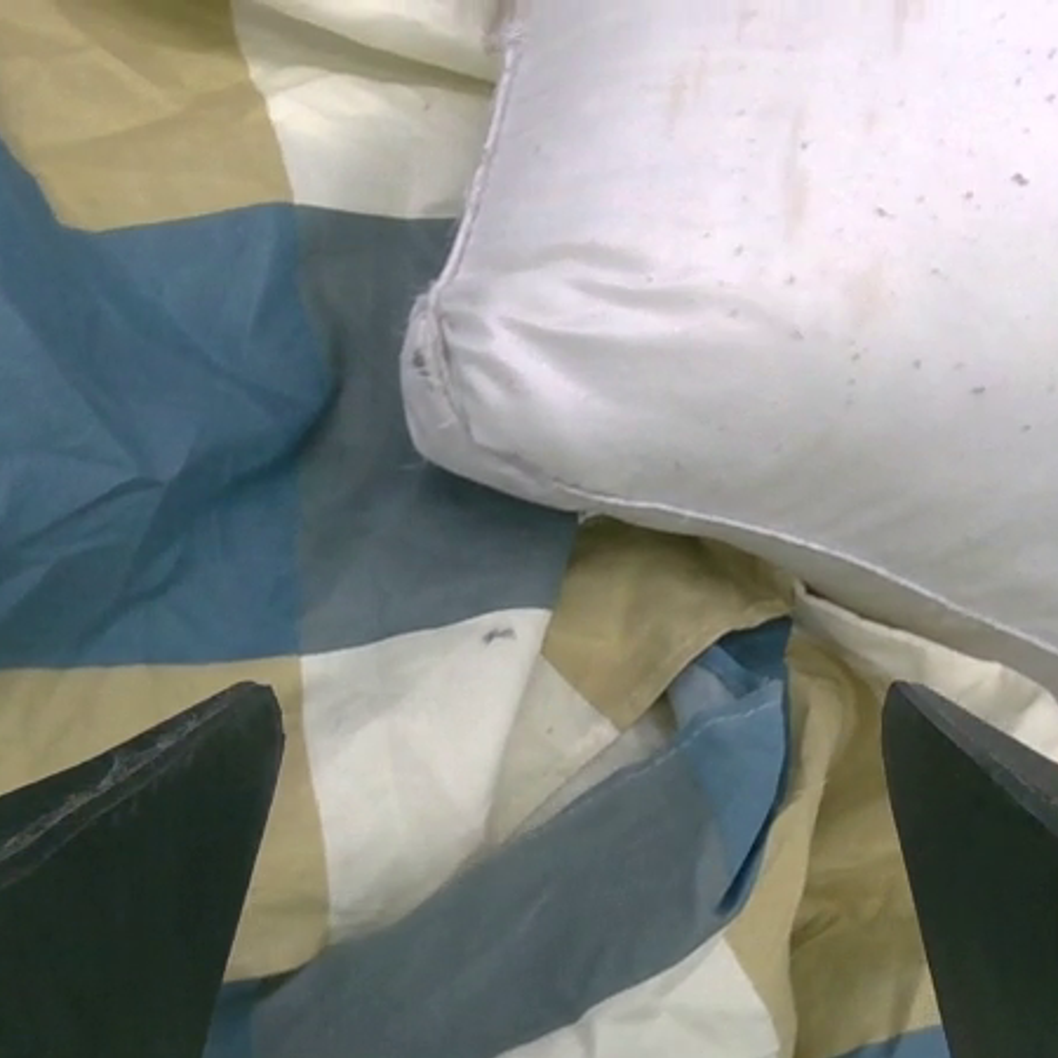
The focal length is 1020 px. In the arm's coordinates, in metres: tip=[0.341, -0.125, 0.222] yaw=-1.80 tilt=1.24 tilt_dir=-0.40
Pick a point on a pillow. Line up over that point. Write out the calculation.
Pillow: at (953, 299)
Where the gripper would land: (338, 815)
Gap right in the image ≈ 0.123 m
Gap up in the image ≈ 0.127 m
Image right, in the arm's axes = (cos(yaw), sin(yaw)) = (cos(-1.80), sin(-1.80)) = (-0.227, -0.974)
Image up, in the arm's axes = (-sin(yaw), cos(yaw)) = (0.974, -0.227)
Move = gap right · image right + gap up · image up = 0.123 · (-0.227, -0.974) + 0.127 · (0.974, -0.227) = (0.096, -0.149) m
Goal = tip + move = (0.341, -0.125) + (0.096, -0.149) = (0.437, -0.274) m
Length of the move = √(0.096² + (-0.149)²) = 0.177 m
Lined up before moving (within 0.02 m)? 0.177 ≥ 0.02, so no
